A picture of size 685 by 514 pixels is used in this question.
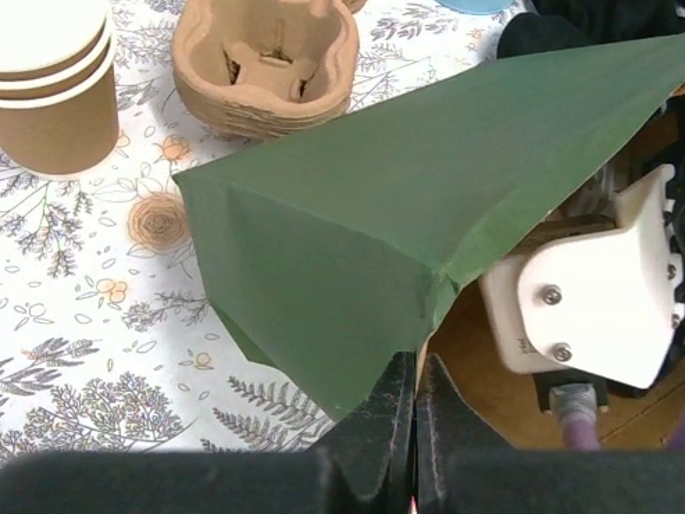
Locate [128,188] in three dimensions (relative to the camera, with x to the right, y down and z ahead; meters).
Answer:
(-0.133, -0.043, 0.402)

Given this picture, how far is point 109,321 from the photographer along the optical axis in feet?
1.196

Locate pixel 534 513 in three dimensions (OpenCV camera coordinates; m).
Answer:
(0.010, 0.014, 0.030)

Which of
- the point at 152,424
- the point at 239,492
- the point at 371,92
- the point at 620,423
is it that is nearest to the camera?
the point at 239,492

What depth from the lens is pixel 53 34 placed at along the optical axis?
0.985ft

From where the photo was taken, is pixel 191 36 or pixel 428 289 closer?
pixel 428 289

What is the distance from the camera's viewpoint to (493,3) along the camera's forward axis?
51.7cm

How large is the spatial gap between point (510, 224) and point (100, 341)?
0.293 meters

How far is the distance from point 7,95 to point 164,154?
0.394 feet

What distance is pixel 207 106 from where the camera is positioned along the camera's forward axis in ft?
1.162

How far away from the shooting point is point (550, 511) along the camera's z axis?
30 millimetres

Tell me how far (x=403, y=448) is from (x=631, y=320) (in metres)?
0.103

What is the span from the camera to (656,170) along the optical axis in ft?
0.563

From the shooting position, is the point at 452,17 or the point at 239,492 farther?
the point at 452,17

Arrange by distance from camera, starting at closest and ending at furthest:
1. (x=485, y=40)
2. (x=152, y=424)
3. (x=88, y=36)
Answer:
(x=88, y=36) → (x=152, y=424) → (x=485, y=40)

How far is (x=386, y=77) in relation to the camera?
0.475m

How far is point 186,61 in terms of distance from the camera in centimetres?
35.3

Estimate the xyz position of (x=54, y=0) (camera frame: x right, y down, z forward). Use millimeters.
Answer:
(-134, -121, 307)

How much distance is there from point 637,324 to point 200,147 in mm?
329

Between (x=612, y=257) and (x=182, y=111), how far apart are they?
344 mm

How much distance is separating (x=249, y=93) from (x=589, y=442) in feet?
0.872

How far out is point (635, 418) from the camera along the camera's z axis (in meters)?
0.212

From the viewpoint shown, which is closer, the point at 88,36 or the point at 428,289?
the point at 428,289
